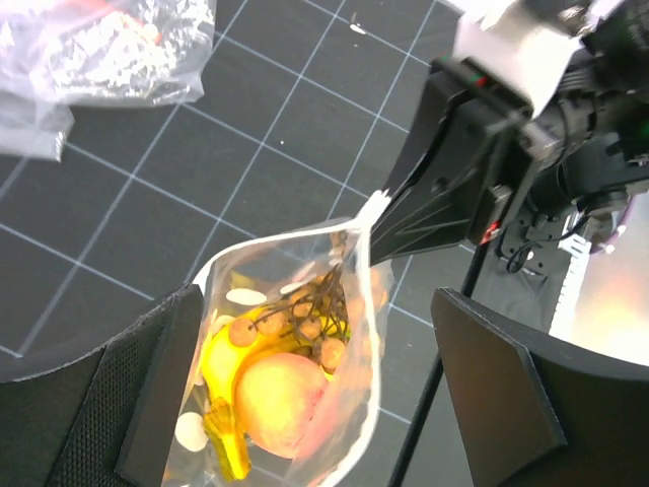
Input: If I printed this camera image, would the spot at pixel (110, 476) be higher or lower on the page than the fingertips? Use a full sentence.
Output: In the camera image, the spot at pixel (110, 476) appears lower than the fingertips.
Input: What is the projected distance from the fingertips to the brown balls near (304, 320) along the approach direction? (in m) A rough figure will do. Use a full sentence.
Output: The approach depth from the fingertips to the brown balls near (304, 320) is about 0.07 m.
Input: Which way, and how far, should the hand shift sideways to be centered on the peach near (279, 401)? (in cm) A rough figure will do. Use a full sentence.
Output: Measured left/right from the fingertips, the peach near (279, 401) sits 3 cm left.
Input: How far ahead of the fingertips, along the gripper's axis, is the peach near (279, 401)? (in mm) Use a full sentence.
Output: The peach near (279, 401) lies ahead of the gripper tips, along the gripper axis, by 16 mm.
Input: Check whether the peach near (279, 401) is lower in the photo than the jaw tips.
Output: Yes.
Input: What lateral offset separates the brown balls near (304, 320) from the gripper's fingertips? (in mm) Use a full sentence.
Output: Measured left/right from the fingertips, the brown balls near (304, 320) sits 12 mm left.
